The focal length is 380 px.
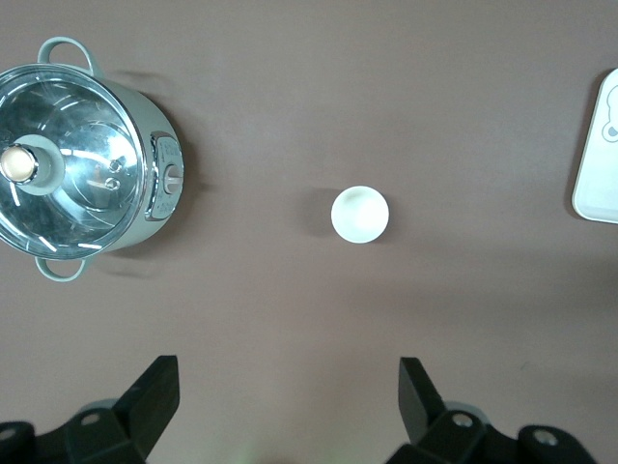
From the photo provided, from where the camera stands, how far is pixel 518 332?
596mm

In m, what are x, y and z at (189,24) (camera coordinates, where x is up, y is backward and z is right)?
(0.318, -0.558, -0.184)

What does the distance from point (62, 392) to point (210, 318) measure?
0.314 m

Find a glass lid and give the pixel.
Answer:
[59, 168]

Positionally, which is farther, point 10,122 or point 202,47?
point 202,47

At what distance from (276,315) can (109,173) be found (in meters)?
0.329

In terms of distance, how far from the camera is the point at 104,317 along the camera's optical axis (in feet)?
2.089

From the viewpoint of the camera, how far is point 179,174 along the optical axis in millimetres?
525

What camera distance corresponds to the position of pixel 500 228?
57.4 cm

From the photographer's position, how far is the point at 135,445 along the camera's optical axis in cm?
11.7

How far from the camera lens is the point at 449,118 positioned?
0.555 meters

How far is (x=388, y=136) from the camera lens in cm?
56.5

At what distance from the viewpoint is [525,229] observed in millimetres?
572

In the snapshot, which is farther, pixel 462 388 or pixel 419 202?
pixel 462 388

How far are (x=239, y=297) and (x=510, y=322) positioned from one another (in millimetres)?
438

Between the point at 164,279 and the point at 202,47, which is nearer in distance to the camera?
the point at 202,47

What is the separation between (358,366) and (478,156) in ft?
1.259

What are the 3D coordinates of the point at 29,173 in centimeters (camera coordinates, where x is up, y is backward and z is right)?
(7.0, -41.4, -31.6)
